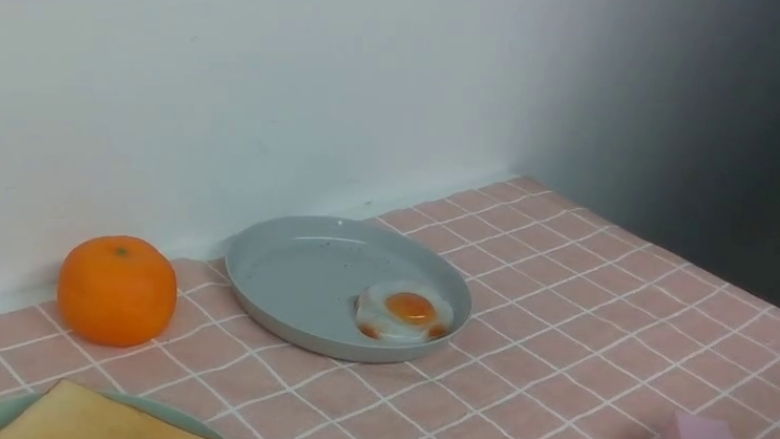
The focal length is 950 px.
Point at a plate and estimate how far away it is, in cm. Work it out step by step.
Position in the image: (302, 259)
Endpoints: (226, 255), (465, 323)
Apparent size = √((465 − 226)² + (323 − 255)²) = 248 px
True size ≈ 18.5 cm
Distance = focal length × true size ÷ apparent size = 950 × 18.5 ÷ 248 = 70.9 cm
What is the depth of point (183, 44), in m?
0.613
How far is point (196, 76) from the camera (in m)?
0.635
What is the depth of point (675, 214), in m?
1.222
